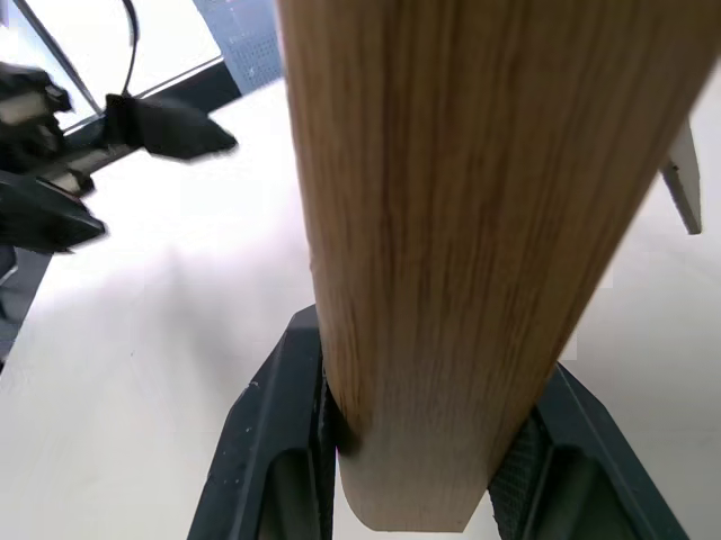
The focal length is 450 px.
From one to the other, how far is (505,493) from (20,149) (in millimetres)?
226

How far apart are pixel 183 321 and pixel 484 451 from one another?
0.813 feet

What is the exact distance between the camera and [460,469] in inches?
2.81

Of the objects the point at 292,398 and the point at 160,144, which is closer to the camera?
the point at 292,398

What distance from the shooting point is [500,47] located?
0.117 feet

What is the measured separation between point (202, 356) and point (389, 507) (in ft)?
0.609

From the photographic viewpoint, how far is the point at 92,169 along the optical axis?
8.35 inches

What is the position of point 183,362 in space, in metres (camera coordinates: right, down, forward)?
(-0.097, 0.053, 0.250)

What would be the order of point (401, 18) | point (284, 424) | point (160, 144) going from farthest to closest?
point (160, 144) → point (284, 424) → point (401, 18)

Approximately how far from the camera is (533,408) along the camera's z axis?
62 millimetres

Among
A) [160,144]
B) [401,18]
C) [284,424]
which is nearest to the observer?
[401,18]

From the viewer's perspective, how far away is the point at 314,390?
0.061 m

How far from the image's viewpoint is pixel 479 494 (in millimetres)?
78

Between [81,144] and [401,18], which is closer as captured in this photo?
[401,18]

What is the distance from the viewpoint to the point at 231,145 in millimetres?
189

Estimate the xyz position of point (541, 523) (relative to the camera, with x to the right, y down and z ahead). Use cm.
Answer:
(2.6, 3.6, 6.2)

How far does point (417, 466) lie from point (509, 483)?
14mm

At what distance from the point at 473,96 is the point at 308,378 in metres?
0.043

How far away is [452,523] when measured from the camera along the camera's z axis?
9.1 centimetres

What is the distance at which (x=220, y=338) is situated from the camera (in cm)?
25.3

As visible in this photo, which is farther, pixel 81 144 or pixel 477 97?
pixel 81 144

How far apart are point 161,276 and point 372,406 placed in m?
0.311

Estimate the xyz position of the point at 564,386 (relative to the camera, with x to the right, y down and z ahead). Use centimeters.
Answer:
(3.0, 1.7, 6.3)
